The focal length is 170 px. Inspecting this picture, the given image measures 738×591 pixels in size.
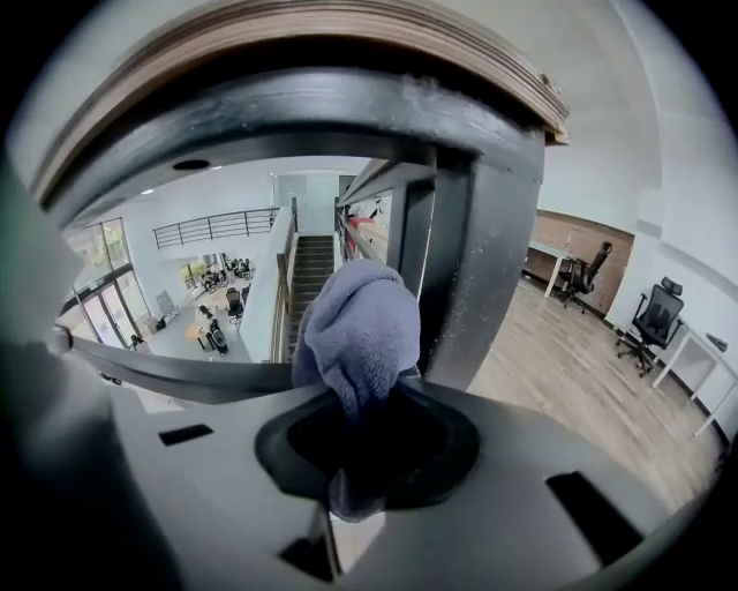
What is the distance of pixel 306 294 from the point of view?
468.1cm

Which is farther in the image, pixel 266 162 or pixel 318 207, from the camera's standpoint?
pixel 318 207

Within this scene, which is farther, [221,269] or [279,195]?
[221,269]

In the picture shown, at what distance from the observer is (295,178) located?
20.851ft

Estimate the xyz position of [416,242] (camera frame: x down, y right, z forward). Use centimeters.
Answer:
(-6.9, 6.8, 24.1)

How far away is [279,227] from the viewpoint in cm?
412.2

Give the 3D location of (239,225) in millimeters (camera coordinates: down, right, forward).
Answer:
(-2356, -4686, 5217)

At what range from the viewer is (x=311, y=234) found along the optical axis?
5759 mm

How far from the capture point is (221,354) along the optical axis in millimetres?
4162

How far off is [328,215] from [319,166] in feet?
7.762

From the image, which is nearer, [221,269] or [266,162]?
[266,162]

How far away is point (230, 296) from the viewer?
5355mm

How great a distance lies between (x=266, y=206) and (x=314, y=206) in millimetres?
2122

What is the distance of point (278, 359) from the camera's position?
133.21 inches

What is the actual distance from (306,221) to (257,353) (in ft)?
20.318

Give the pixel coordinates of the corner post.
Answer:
[490, 267]

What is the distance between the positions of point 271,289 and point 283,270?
76.3cm

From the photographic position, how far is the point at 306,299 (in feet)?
15.161
